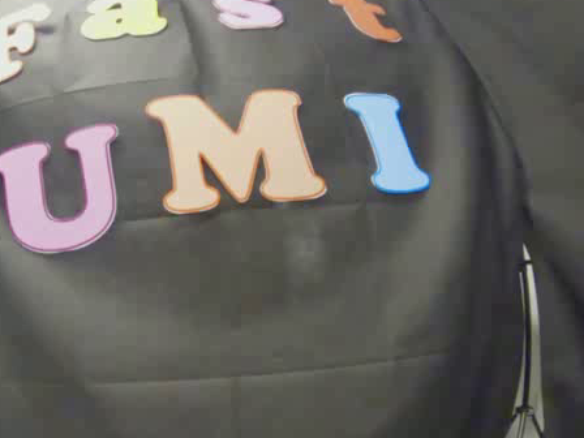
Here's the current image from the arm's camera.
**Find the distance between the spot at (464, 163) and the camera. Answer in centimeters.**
103.5 centimeters

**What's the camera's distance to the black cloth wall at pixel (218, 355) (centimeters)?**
75.3 centimeters

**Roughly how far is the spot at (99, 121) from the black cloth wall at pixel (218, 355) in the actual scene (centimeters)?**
65.0 centimeters

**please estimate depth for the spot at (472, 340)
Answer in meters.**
0.885 meters

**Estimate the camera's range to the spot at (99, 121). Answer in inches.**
34.6 inches

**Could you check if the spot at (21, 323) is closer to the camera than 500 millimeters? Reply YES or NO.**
NO

